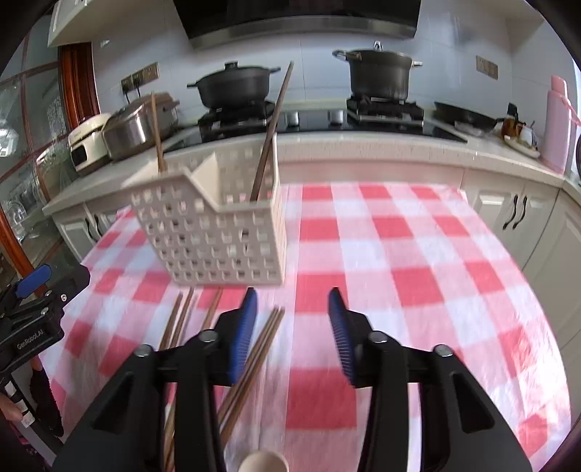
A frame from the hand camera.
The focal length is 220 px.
1. The spot at (115, 132): how much farther than the cloth seen at (418, 254), in cm?
Roughly 27.2 cm
2. How distant is the cloth seen at (418, 254) from the cream lattice basket seen at (218, 239), in cm?
Roughly 24.4 cm
3. Compute the norm of the vector from the spot at (220, 279) to the spot at (177, 197). Answer in cm.
Roughly 10.7 cm
4. How much larger is the depth of the spot at (218, 95) than that of the cream lattice basket seen at (218, 239), in cm?
Roughly 31.5 cm
